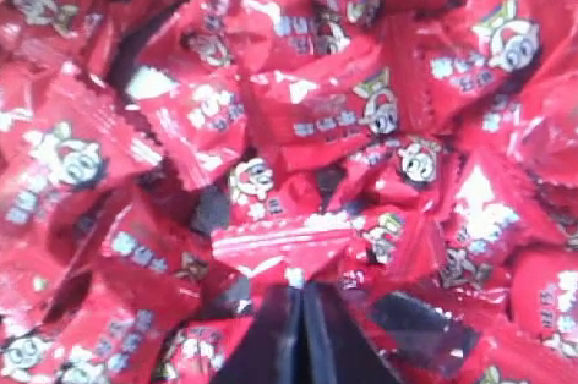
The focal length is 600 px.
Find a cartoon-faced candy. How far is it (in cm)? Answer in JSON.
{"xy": [22, 354], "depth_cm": 14.6}
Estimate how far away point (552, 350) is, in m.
0.14
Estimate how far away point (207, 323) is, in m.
0.15
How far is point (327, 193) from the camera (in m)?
0.15
